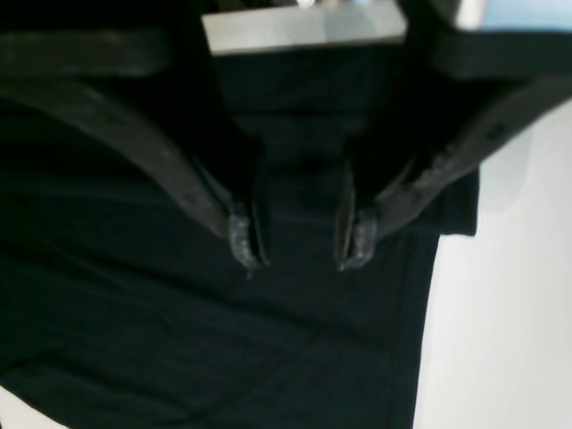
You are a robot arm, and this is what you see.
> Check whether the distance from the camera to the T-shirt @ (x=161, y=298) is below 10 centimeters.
No.
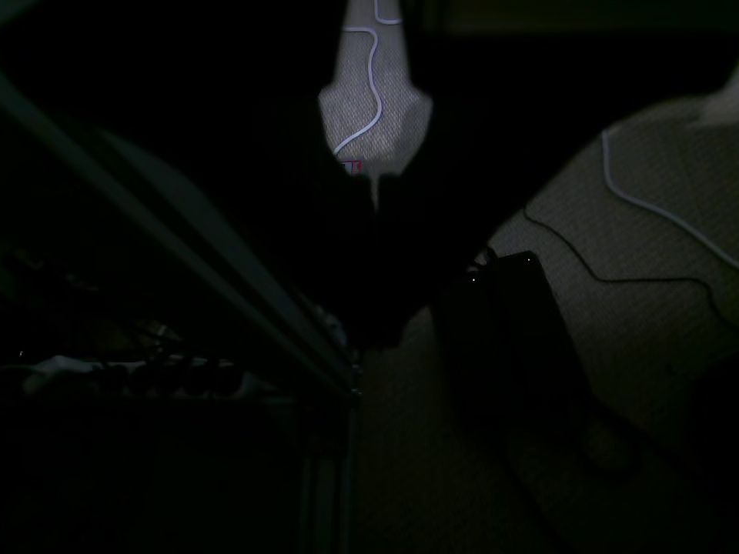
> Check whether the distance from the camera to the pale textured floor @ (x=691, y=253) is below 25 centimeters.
No.
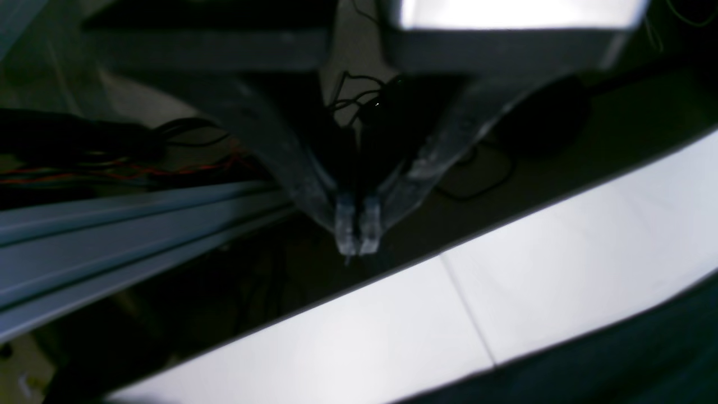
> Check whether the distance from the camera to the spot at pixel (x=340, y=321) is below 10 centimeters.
No.
